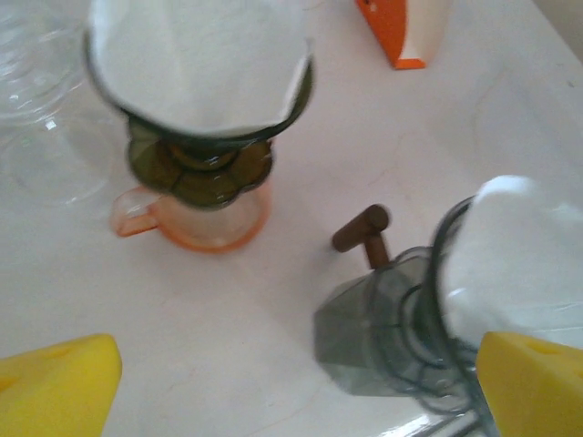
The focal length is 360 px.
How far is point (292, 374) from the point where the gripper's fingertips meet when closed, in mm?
203

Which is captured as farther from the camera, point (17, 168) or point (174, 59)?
point (17, 168)

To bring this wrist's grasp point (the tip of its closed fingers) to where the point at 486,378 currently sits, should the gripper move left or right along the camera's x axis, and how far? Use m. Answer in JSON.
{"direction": "right", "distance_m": 0.048}

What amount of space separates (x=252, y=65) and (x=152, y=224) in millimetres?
150

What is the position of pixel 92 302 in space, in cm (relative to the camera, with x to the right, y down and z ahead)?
(-14.7, 6.2, 26.2)

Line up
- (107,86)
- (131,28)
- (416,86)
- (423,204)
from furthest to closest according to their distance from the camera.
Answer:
(416,86) > (423,204) > (131,28) > (107,86)

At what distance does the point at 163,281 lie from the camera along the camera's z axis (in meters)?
0.280

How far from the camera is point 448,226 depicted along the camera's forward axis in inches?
6.14

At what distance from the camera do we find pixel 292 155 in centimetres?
35.9

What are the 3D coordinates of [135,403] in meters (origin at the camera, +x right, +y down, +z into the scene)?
(-0.108, 0.128, 0.244)

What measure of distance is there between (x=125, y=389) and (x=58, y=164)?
0.618 feet

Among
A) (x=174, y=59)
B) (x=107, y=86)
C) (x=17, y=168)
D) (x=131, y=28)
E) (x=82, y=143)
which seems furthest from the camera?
(x=82, y=143)

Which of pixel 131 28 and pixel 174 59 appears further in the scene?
pixel 174 59

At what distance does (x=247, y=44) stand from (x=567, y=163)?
0.475m

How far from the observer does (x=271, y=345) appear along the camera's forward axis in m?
0.282

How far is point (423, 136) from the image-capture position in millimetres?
418

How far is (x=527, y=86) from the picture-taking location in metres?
0.514

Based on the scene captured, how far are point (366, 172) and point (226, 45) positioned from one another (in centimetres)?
21.7

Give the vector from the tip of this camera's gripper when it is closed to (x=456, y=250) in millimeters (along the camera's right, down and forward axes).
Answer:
(70, -21, 60)

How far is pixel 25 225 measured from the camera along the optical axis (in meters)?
0.271

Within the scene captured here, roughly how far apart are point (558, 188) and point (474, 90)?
0.164m

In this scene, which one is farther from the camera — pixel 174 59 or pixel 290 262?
pixel 290 262

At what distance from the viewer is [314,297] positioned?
0.306m

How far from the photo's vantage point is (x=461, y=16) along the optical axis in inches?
21.43

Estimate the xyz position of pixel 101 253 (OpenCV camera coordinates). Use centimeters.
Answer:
(-14.8, 2.8, 27.7)

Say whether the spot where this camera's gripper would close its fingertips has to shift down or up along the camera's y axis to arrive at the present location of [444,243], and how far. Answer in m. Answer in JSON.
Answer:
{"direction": "up", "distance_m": 0.024}

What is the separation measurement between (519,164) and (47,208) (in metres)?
0.505
